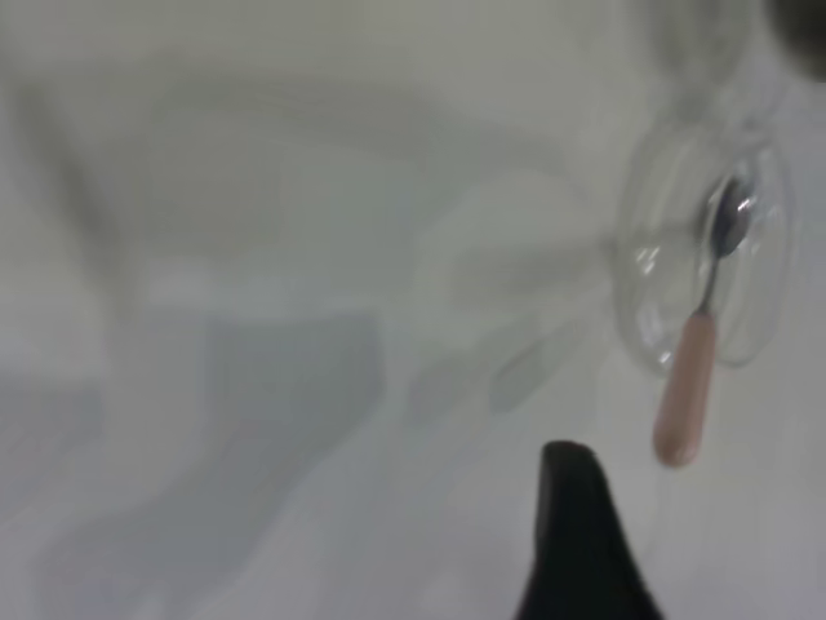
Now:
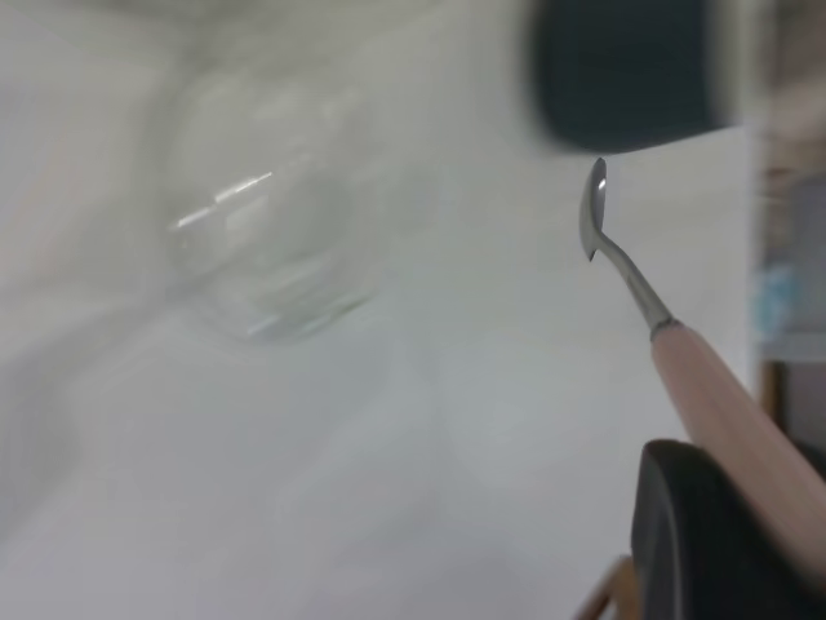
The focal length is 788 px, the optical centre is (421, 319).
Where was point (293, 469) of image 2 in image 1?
[627, 489]
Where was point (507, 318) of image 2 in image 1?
[795, 410]
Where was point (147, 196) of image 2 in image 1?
[606, 230]
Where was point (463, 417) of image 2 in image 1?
[744, 491]
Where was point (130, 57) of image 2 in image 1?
[627, 119]
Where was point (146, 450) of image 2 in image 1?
[551, 434]
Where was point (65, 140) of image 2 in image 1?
[576, 174]
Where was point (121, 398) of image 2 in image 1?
[549, 386]
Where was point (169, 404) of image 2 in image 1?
[572, 402]
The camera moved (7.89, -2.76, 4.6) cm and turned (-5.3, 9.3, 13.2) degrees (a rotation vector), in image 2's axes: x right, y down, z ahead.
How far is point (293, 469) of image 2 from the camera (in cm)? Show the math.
In image 1: (627, 489)
Lens distortion: small
Without the rotation = (627, 489) rotated by (5.3, -9.3, -13.2) degrees = (517, 376)
Shift in x = 517 - 293 = 224 px
Pixels from centre = 517 - 421 = 96 px
Depth = (focal length · move right - pixels from centre · move ahead) / shift = (788 · 7.89 - 96 · 4.6) / 224 = (6217.32 - 441.6) / 224 = 5775.72 / 224 = 25.8 cm
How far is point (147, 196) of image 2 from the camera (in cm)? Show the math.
In image 1: (606, 230)
Lens distortion: small
Without the rotation = (606, 230) rotated by (5.3, -9.3, -13.2) degrees = (445, 133)
Shift in x = 445 - 147 = 298 px
Pixels from centre = 445 - 421 = 24 px
Depth = (focal length · move right - pixels from centre · move ahead) / shift = (788 · 7.89 - 24 · 4.6) / 298 = (6217.32 - 110.4) / 298 = 6106.92 / 298 = 20.5 cm
